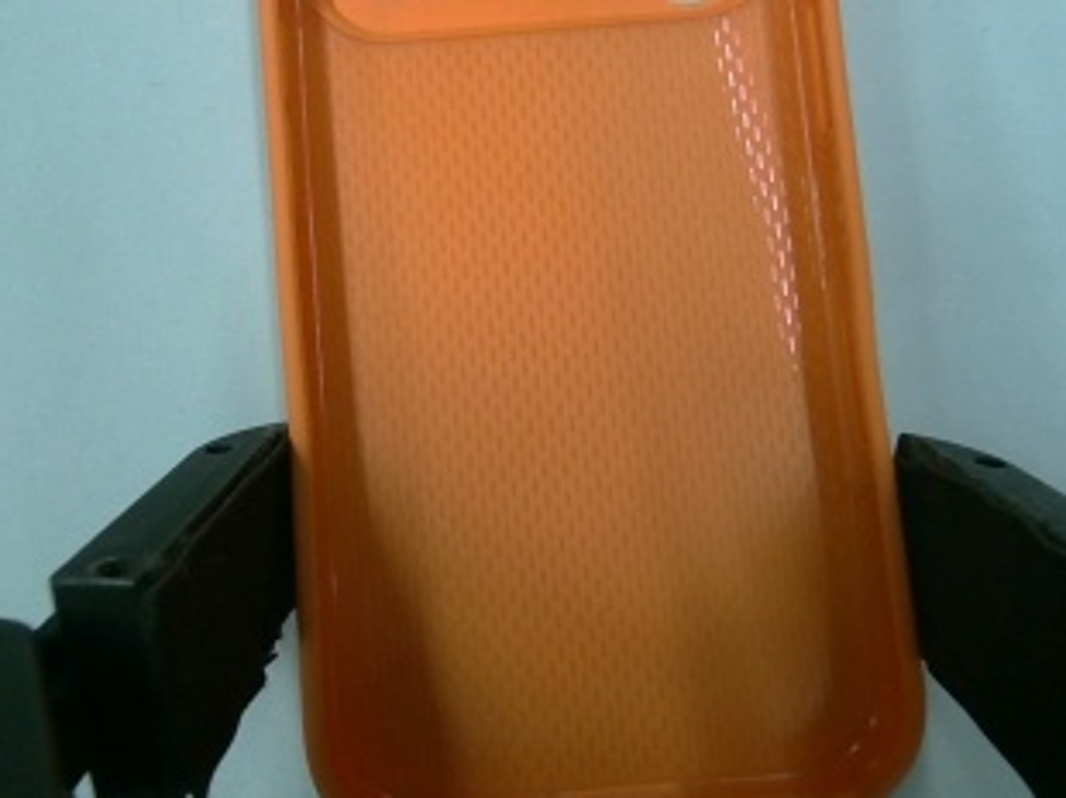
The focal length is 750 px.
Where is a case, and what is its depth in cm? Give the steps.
Pixel: (586, 428)
Opposite edges: (292, 427), (879, 390)
Size in pixels = sqrt((879 - 292)^2 + (427 - 390)^2) = 588 px
Real size: about 7.2 cm
Distance = focal length * real size / size in pixels = 750 * 7.2 / 588 = 9.2 cm
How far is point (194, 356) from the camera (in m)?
0.12
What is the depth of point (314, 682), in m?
0.09
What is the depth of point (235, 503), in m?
0.08
